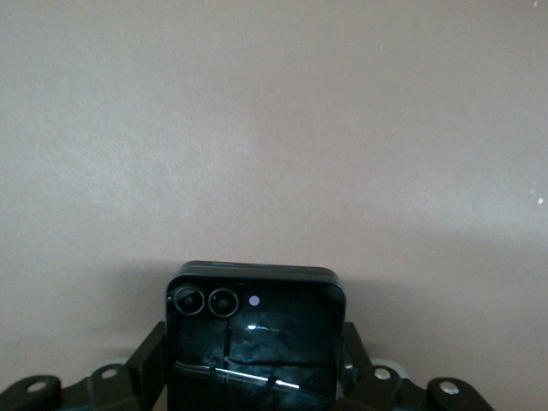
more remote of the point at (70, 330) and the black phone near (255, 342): the point at (70, 330)
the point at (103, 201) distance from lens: 16.4cm
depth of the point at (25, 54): 16.2cm
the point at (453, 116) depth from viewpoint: 20.4cm
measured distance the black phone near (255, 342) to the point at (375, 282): 8.7cm
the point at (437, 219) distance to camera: 19.8cm
